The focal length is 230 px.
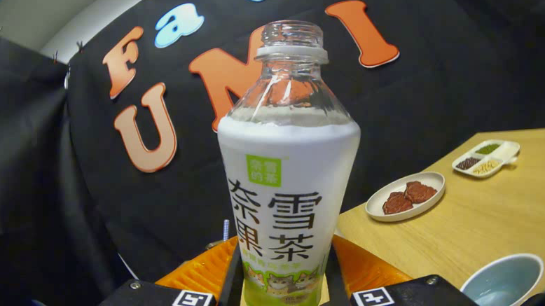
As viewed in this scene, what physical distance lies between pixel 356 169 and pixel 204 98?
522 millimetres

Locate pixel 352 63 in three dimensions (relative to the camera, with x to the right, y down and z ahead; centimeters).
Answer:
(23.9, -30.7, 61.0)

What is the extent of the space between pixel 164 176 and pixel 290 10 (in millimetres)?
780

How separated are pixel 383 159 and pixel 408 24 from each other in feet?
1.830

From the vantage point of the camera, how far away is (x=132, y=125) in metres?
0.738

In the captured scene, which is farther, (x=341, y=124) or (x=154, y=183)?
(x=154, y=183)

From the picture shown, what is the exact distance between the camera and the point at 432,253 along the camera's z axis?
235mm

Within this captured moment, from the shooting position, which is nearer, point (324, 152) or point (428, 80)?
point (324, 152)

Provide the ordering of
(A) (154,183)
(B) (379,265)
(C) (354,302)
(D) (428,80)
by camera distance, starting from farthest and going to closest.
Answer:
(A) (154,183), (D) (428,80), (B) (379,265), (C) (354,302)

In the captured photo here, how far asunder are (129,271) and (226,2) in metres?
1.321

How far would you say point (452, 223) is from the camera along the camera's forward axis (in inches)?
10.42

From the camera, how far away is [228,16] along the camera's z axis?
0.682 meters

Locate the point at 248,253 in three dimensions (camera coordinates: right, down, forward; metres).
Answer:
(-0.013, 0.059, 0.106)

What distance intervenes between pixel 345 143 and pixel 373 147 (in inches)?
23.04

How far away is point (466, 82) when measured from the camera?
54.8 centimetres

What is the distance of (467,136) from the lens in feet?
1.829

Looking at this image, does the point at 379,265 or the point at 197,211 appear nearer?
the point at 379,265

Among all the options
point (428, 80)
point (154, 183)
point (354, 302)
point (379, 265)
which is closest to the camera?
point (354, 302)

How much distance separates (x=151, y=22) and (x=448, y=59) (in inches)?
47.97

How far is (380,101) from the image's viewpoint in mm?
599

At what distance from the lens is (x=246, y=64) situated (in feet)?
2.147

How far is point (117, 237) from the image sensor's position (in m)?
0.733

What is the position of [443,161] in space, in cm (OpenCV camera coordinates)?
(46.6, 3.4, 50.2)
